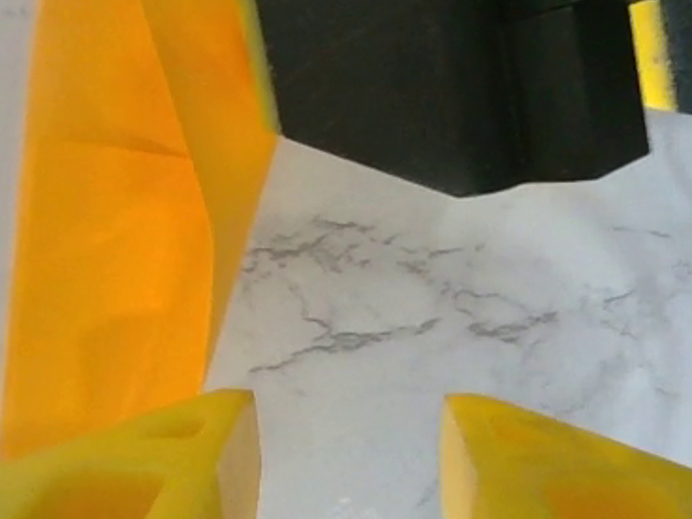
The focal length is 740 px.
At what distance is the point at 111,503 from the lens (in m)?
0.07

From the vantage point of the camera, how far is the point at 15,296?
12.5 cm

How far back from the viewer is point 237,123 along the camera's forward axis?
14.7 centimetres

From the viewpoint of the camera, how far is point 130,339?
0.14 metres

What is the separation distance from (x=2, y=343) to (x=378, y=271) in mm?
77

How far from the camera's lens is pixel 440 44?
84 millimetres

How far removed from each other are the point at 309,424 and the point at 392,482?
25 millimetres

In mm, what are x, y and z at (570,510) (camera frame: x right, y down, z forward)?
(21, 23, 71)

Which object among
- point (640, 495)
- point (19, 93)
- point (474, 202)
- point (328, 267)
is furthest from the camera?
point (474, 202)

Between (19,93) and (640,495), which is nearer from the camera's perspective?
(640,495)

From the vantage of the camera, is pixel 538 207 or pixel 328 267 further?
pixel 538 207

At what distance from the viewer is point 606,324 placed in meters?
0.20

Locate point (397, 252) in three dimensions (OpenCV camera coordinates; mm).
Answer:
(12, -2, 167)

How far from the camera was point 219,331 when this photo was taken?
0.472 ft

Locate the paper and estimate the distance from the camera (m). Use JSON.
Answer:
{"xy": [121, 130], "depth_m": 0.134}

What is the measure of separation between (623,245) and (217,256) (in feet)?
0.40

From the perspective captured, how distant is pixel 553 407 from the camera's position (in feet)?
0.63

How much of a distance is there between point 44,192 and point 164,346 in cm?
3.5
